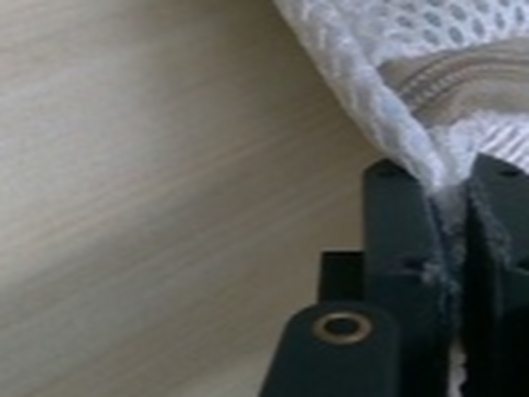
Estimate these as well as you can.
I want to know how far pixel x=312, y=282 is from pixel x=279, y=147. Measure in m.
0.03 m
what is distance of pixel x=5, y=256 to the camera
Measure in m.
0.13 m
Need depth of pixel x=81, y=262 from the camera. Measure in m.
0.13 m
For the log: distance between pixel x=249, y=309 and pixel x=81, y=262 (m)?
0.03 m
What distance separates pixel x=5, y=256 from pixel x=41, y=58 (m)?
0.04 m
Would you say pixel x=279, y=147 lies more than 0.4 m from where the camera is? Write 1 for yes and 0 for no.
0
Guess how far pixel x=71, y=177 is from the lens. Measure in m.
0.14 m
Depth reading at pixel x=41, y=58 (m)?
0.14 m
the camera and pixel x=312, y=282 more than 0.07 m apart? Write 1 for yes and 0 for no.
1
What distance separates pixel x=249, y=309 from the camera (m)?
0.14 m
